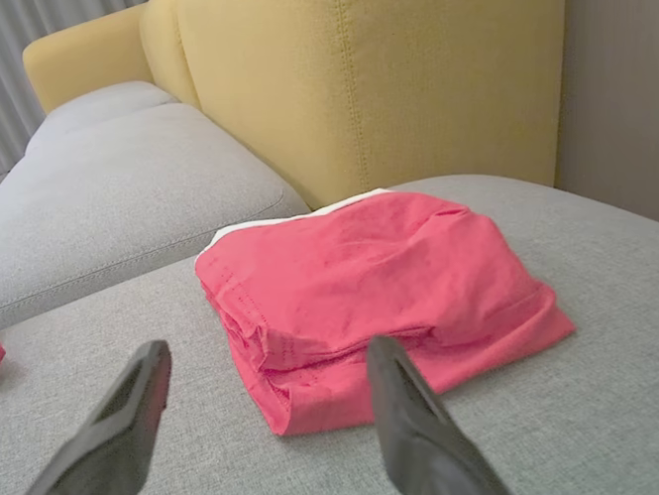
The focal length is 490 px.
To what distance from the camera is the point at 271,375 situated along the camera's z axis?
239 mm

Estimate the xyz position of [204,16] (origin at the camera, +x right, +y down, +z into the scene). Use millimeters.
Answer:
(-265, -482, 1070)

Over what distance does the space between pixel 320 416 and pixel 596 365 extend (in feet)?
0.429

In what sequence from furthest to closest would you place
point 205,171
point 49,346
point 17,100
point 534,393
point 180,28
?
point 17,100 > point 180,28 > point 205,171 > point 49,346 > point 534,393

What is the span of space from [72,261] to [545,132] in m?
0.614

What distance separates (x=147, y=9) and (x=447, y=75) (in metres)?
1.859

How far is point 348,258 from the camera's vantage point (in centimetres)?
28.3

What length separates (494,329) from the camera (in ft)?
0.803

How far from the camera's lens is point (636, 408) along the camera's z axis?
21.4 centimetres

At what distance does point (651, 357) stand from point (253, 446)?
0.615 ft

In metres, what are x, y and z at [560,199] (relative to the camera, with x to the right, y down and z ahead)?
(0.179, -0.035, 0.418)

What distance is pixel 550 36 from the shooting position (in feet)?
2.087

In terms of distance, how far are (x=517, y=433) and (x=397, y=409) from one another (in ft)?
0.485

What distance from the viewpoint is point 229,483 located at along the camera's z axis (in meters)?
0.195

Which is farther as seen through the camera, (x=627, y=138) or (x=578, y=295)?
(x=627, y=138)

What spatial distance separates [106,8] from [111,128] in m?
2.390

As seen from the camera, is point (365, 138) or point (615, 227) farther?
point (365, 138)

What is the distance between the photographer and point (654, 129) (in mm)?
612

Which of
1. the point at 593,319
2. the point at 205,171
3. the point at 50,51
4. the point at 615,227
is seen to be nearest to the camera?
the point at 593,319

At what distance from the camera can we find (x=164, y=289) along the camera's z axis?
14.74 inches

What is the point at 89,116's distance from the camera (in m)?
1.673

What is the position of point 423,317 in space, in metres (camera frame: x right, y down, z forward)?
(0.044, 0.034, 0.238)

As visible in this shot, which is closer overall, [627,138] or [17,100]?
[627,138]
